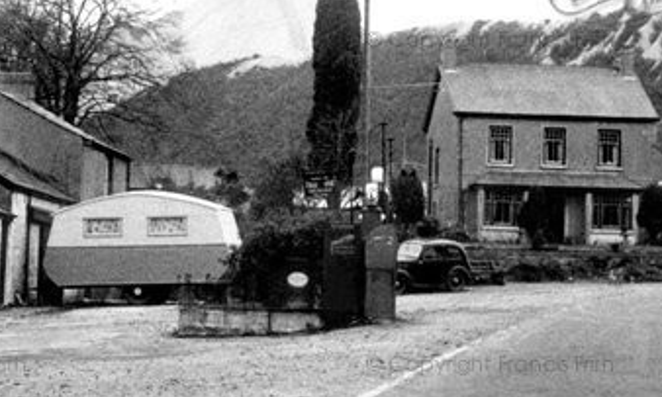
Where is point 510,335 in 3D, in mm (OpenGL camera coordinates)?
(3060, -2347, -25834)

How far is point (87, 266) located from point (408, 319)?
13864 millimetres

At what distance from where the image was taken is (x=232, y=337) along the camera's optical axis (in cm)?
2829

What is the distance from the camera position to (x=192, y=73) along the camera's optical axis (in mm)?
70648

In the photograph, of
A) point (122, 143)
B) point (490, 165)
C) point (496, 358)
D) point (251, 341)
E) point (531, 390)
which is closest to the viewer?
point (531, 390)

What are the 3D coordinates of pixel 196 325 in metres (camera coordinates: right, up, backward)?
(-2.59, -2.46, -28.72)

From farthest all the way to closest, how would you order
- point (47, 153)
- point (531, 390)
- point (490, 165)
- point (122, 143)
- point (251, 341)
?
point (122, 143) > point (490, 165) > point (47, 153) > point (251, 341) > point (531, 390)

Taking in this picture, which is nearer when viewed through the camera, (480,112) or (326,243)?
(326,243)

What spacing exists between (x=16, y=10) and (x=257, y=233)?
133 feet

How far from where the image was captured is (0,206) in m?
41.1

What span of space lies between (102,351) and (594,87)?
48.1m

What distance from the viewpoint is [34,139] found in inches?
2013

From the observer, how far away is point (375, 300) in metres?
29.7

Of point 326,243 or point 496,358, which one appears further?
point 326,243

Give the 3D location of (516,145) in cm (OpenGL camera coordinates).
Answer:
(805, 231, -6582)

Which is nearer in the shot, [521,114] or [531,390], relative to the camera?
[531,390]

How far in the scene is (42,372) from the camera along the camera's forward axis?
19.7 metres

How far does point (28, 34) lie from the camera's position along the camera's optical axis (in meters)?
66.4

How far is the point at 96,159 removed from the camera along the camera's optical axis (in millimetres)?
54570

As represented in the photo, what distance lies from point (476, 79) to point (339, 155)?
1105 centimetres

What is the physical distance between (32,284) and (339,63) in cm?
2685

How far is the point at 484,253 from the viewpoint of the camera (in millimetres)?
53813

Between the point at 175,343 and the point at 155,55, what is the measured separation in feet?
145
